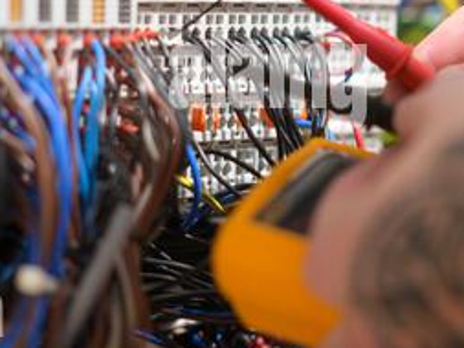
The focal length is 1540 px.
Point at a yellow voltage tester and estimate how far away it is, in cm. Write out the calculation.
Position in the image: (279, 246)
Edges: (261, 330), (310, 140)
Size in the image = sqrt((310 - 261)^2 + (330 - 140)^2) = 196 px
Real size ≈ 8.4 cm
Distance from the camera = focal length * real size / size in the image = 1540 * 8.4 / 196 = 66.0 cm
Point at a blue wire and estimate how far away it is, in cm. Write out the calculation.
Position in the image: (77, 132)
Edges: (85, 206), (87, 65)
Size in the image = sqrt((87 - 85)^2 + (206 - 65)^2) = 141 px
Real size ≈ 6.5 cm
Distance from the camera = focal length * real size / size in the image = 1540 * 6.5 / 141 = 71.0 cm
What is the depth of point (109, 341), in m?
0.67
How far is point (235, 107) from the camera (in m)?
0.79
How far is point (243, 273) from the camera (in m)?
0.65
